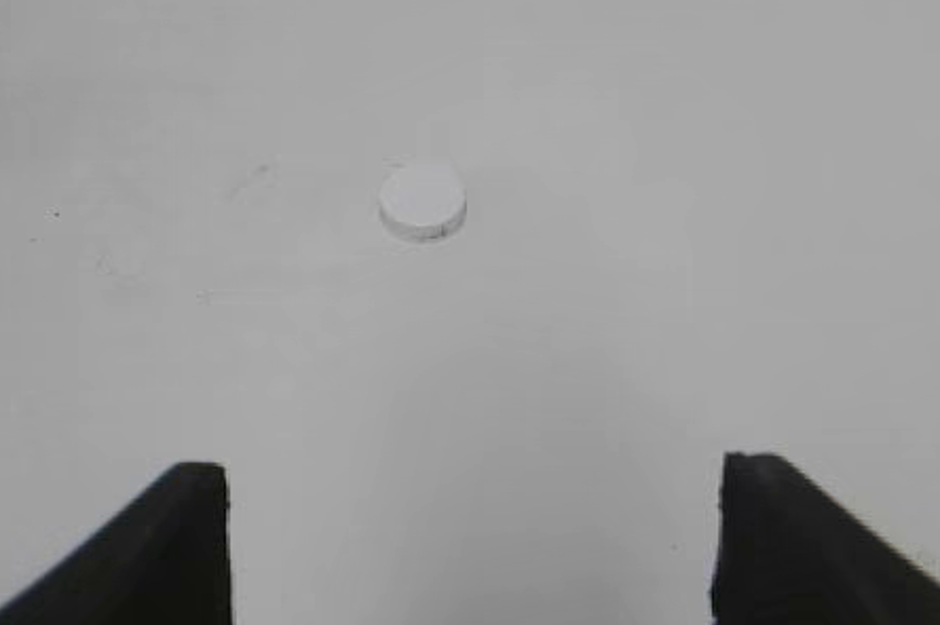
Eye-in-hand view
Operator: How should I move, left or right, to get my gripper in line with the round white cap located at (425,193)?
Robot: Left
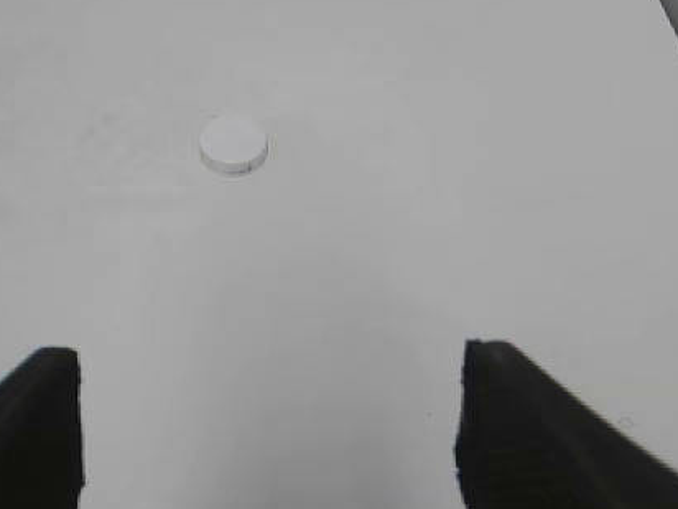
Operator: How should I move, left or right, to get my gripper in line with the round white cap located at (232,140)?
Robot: Left
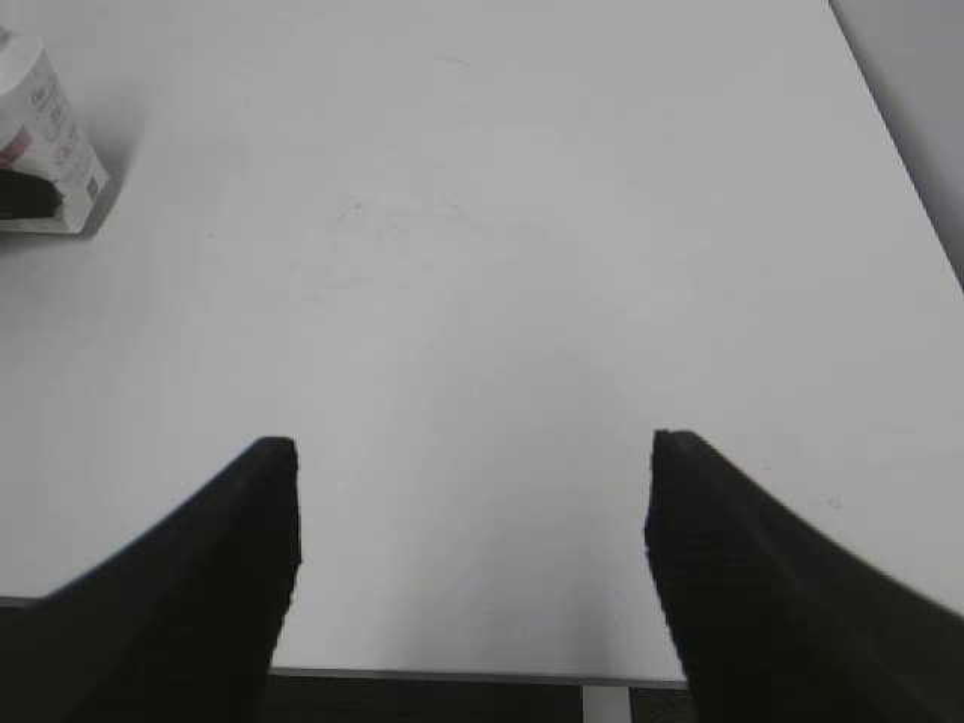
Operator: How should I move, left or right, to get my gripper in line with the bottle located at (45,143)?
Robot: Left
